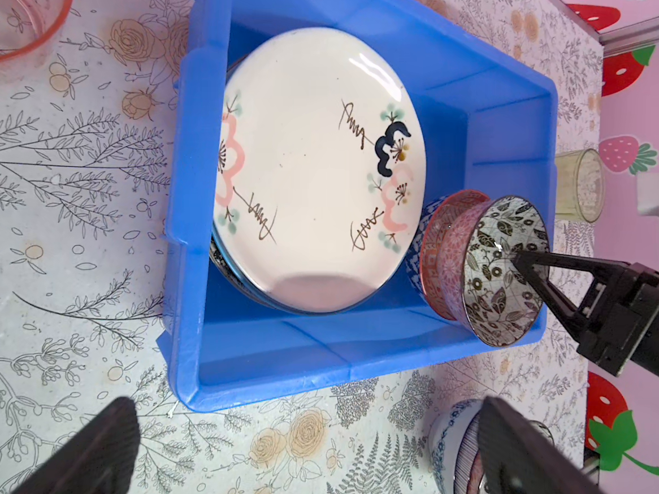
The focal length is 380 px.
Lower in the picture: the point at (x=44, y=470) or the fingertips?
the point at (x=44, y=470)
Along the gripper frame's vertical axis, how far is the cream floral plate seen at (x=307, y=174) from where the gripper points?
28 millimeters down
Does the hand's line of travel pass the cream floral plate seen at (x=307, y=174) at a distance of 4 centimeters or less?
yes
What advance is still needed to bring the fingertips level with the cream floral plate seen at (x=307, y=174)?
213 millimeters
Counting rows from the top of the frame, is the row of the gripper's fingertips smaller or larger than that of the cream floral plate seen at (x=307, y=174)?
larger
